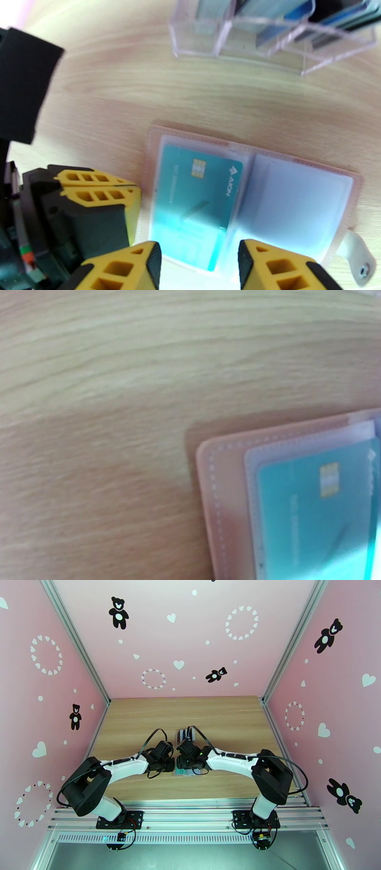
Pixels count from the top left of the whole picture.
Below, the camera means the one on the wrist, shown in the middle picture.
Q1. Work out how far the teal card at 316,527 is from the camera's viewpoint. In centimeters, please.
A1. 9.1 cm

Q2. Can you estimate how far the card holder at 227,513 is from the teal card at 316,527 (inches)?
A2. 1.3 in

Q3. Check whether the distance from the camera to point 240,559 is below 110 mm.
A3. Yep

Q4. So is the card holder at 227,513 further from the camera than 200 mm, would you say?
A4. Nope

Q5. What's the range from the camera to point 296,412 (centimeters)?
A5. 9.6 cm

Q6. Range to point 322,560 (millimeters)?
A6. 94 mm

